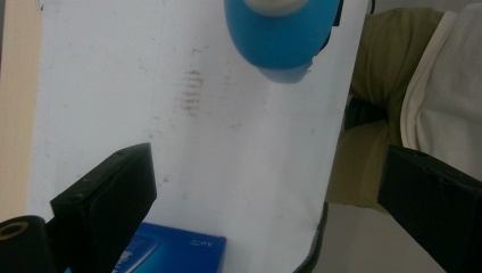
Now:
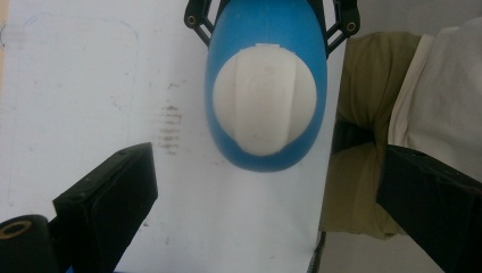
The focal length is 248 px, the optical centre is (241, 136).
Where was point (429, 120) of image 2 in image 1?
[443, 94]
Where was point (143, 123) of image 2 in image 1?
[167, 85]
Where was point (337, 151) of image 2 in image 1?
[348, 128]
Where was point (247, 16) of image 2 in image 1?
moved
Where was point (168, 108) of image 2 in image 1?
[191, 72]
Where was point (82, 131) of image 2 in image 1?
[111, 91]
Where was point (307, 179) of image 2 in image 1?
[318, 145]
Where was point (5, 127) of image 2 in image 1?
[43, 85]
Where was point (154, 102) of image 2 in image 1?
[177, 66]
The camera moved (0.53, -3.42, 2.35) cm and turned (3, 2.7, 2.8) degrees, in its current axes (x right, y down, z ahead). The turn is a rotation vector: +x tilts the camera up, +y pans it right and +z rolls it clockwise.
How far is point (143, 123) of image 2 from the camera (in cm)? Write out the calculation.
Match in image 1: (167, 85)
Lens distortion: small
With the camera's turn undone = (167, 85) rotated by (-3, -2.7, -2.8) degrees = (153, 102)
Disparity in y = 102 − 123 = -21 px
Pixels from centre = 102 − 136 = -34 px
Depth = (focal length × move down − pixels from centre × move ahead) / disparity = (248 × (-3.42) − (-34) × 2.35) / (-21) = (-848.16 − (-79.9)) / (-21) = -768.26 / (-21) = 36.6 cm
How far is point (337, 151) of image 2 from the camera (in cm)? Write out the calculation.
Match in image 1: (348, 128)
Lens distortion: small
With the camera's turn undone = (348, 128) rotated by (-3, -2.7, -2.8) degrees = (334, 136)
Disparity in y = 136 − 151 = -15 px
Pixels from centre = 136 − 136 = 0 px
Depth = (focal length × move down − pixels from centre × move ahead) / disparity = (248 × (-3.42) − 0 × 2.35) / (-15) = (-848.16 − 0) / (-15) = -848.16 / (-15) = 56.5 cm
